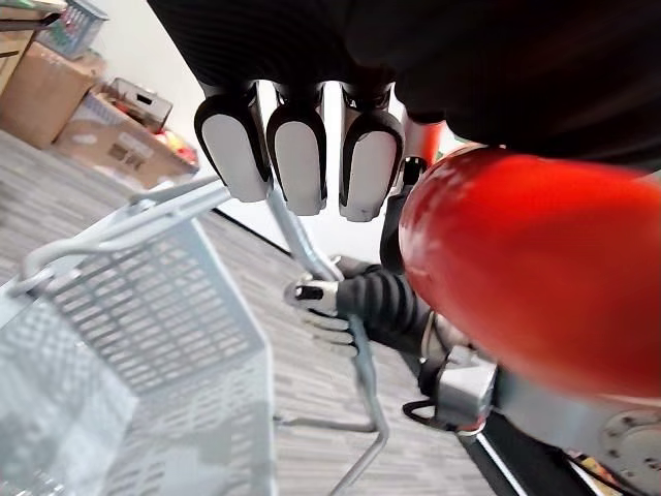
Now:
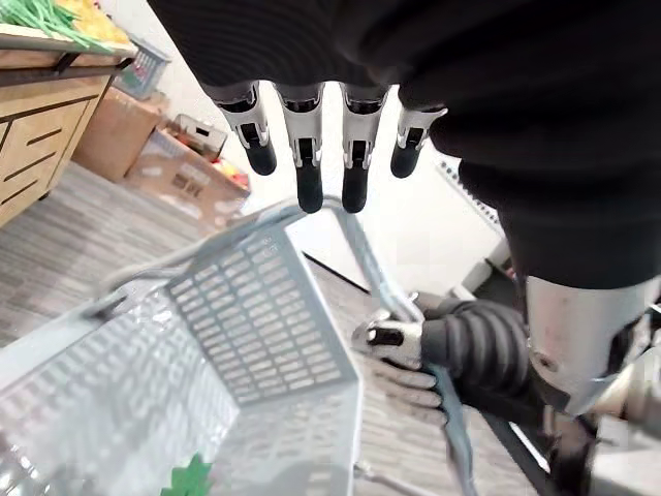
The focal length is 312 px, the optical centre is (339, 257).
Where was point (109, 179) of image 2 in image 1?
[35, 145]
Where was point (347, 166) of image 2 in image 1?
moved
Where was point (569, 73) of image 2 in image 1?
on the gripper
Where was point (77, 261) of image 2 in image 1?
[1, 235]
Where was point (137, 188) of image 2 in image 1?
[68, 157]
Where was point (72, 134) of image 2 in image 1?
out of view
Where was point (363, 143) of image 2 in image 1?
moved
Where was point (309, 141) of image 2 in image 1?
moved
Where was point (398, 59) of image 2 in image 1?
on the gripper
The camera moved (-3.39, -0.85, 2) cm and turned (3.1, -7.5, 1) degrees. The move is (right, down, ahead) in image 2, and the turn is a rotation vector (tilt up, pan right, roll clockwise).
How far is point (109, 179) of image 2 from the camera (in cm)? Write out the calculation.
In image 1: (35, 145)
Lens distortion: small
With the camera's turn undone = (35, 145) rotated by (-3.1, 7.5, -1) degrees = (108, 179)
Disparity in x = 108 - 109 = -1 px, too small to triangulate
Depth by eye ≈ 154.6 cm
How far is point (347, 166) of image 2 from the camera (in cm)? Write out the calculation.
In image 1: it moved, so can't triangulate
Depth by eye ≈ 16.4 cm
